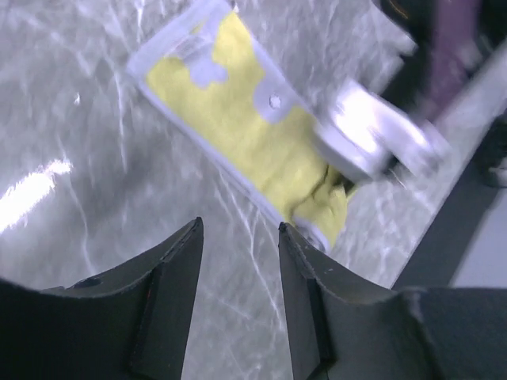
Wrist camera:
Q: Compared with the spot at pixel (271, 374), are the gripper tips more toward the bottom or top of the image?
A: top
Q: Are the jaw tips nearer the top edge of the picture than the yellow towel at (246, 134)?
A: no
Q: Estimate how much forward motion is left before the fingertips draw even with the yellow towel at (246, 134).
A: 169 mm
